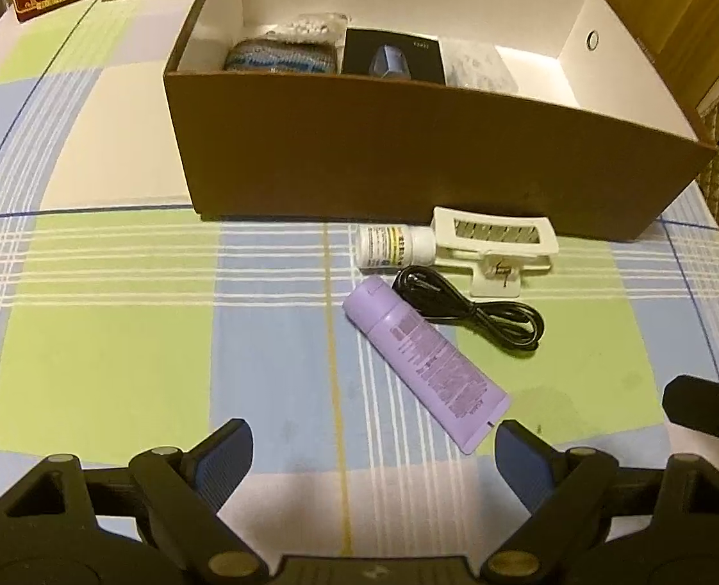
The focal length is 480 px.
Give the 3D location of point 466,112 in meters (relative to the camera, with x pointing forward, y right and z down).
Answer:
(0.232, 0.055, -0.094)

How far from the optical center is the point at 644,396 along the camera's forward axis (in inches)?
11.19

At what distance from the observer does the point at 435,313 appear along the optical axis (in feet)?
0.94

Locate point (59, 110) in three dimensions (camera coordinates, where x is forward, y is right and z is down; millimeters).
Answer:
(344, -267, -165)

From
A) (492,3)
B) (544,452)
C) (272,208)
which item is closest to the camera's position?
(544,452)

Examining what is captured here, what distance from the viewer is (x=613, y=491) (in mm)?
80

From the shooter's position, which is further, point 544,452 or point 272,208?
point 272,208

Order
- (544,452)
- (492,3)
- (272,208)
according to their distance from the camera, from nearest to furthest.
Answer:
(544,452)
(272,208)
(492,3)

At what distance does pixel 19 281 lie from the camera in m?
0.27

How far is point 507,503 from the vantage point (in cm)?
24.3

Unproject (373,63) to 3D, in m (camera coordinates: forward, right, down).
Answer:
(0.333, 0.009, -0.173)

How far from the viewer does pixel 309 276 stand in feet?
0.98

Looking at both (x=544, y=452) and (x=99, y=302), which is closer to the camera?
(x=544, y=452)

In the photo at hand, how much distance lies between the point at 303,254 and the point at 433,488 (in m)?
0.16

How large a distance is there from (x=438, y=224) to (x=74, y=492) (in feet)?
0.85

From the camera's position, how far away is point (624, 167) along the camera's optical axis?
0.27 metres

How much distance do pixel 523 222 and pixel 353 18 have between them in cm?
27.4

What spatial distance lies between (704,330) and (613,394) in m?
0.12

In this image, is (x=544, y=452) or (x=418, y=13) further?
(x=418, y=13)

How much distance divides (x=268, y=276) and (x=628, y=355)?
0.25m

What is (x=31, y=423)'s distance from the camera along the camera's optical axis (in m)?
0.23

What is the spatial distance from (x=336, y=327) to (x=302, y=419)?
5.9 cm

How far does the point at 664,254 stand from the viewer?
34.9 centimetres
